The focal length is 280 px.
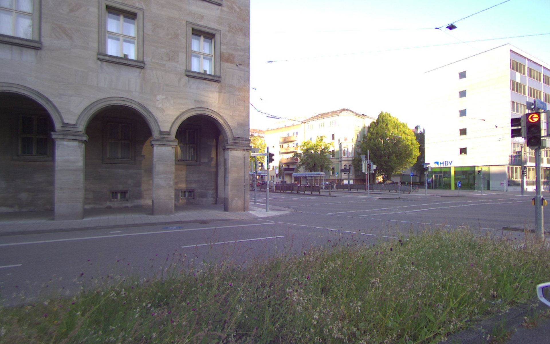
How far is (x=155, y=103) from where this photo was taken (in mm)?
13033

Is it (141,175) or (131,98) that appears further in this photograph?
(141,175)

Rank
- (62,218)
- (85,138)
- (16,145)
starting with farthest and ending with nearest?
(16,145)
(85,138)
(62,218)

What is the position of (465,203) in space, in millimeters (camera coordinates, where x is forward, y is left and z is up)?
(17862, -11902, -1796)

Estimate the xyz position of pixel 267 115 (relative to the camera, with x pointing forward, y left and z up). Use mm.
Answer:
(32095, 1045, 6418)

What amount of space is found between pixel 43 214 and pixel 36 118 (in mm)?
4790

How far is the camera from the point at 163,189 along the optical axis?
1316cm

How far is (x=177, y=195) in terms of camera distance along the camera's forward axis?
16.8 metres

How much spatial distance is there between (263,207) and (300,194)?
14.5 meters

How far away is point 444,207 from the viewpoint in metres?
15.8

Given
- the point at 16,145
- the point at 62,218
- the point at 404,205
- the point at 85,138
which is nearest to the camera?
the point at 62,218

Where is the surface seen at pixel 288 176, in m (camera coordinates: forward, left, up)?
(76.32, -3.13, -0.62)

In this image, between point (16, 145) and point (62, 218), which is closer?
point (62, 218)

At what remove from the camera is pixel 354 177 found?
6485 cm

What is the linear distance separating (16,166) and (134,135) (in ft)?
17.1

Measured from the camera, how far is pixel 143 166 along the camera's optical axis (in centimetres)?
1590

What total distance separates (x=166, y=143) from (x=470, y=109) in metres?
54.3

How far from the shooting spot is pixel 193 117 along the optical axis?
17293mm

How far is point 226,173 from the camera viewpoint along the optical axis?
1480 cm

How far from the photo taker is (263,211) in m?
15.0

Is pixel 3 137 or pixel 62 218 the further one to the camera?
pixel 3 137

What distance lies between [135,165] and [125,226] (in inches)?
243

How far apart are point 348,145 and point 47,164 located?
57.7 metres
